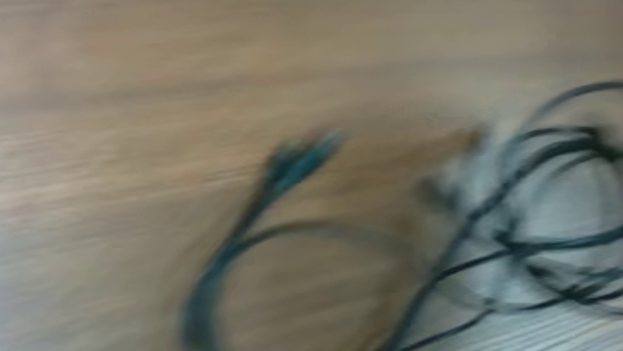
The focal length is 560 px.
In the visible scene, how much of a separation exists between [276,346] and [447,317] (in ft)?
0.37

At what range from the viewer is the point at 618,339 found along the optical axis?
38.5 centimetres

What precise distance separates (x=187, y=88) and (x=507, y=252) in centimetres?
22.6

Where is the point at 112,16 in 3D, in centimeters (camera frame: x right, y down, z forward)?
(-10.0, -8.0, 29.7)

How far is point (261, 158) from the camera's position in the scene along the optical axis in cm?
31.3

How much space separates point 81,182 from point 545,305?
299 mm

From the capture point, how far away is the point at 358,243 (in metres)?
0.33

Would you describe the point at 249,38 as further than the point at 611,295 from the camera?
No

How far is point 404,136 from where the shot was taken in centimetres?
34.4

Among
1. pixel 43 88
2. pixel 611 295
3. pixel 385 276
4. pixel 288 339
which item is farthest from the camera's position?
pixel 611 295

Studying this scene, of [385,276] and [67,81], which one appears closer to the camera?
[67,81]

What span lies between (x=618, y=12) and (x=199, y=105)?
32.9 cm

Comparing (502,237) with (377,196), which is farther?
(502,237)

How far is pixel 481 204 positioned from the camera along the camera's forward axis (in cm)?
35.7

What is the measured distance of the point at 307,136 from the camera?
0.32 metres

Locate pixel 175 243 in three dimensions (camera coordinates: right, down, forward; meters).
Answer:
(-0.070, 0.036, 0.293)

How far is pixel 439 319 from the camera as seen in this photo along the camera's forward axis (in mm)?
337

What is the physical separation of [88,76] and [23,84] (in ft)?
0.10

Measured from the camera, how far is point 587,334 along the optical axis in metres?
0.38

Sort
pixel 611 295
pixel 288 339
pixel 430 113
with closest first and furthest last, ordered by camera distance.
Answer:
1. pixel 288 339
2. pixel 430 113
3. pixel 611 295

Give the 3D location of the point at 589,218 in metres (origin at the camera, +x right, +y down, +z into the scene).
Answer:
(0.203, 0.031, 0.387)

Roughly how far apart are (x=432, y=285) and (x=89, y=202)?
200 millimetres

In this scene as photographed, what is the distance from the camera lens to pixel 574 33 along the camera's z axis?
1.316 ft
